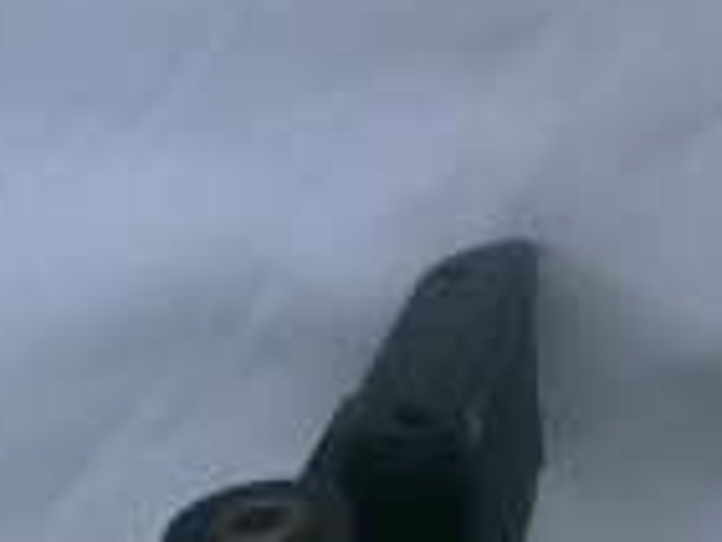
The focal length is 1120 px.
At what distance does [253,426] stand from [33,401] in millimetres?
20

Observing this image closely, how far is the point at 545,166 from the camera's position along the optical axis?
4.17 inches

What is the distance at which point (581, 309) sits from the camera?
0.331ft

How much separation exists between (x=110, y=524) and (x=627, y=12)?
0.223 ft

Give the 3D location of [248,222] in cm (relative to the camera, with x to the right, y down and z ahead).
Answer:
(-1.0, -0.5, 11.4)

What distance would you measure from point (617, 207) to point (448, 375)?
0.033 meters

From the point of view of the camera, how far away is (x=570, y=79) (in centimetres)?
10.8

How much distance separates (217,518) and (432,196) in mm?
47

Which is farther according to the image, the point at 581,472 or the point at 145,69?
the point at 145,69

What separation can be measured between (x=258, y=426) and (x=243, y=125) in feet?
0.104

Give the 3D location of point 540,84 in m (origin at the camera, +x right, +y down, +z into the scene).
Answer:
(0.018, -0.018, 0.109)

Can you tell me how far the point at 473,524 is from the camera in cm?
7.2

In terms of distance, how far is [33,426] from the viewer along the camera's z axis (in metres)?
0.112

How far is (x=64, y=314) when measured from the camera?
4.49 inches

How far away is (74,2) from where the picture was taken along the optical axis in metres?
0.128

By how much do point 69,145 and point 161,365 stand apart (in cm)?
2.8

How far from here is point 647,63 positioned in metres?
0.106

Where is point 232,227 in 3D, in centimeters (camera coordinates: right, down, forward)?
(-1.1, -0.4, 11.4)

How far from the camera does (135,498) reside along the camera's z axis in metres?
0.108
